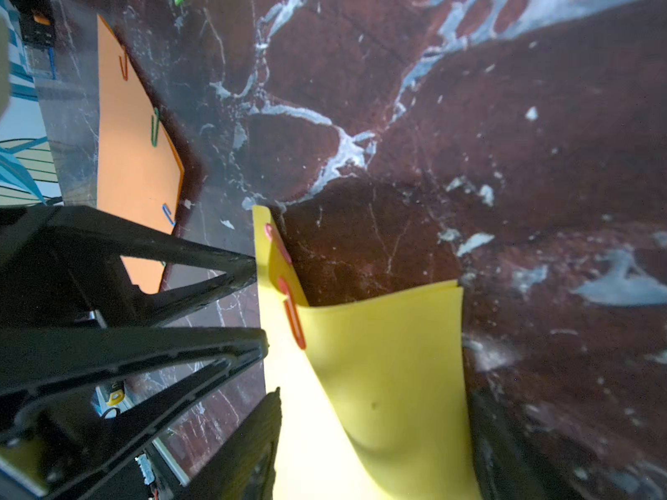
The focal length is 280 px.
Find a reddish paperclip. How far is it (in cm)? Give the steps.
Location: (290, 308)
Opposite edges: (281, 276), (302, 349)
Size in the image = √((302 − 281)² + (349 − 276)²) = 76 px
Actual size ≈ 3.3 cm
Depth = focal length × actual size ÷ size in the image = 280 × 3.3 ÷ 76 = 12.2 cm
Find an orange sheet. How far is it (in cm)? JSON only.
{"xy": [140, 171], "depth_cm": 22.2}
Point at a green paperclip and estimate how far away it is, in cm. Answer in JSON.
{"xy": [154, 118], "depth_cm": 18.6}
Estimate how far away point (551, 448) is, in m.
0.09
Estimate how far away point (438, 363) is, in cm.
9.8
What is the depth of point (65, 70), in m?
0.29
